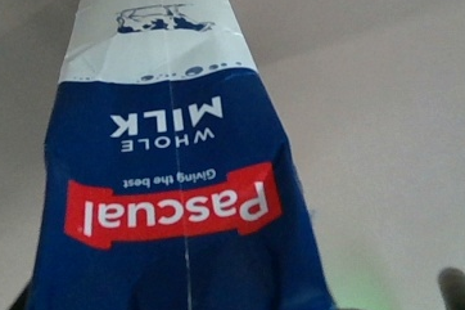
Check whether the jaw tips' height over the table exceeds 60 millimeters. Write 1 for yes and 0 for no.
1
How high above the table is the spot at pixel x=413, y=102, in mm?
about 0 millimeters
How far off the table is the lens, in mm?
about 249 millimeters
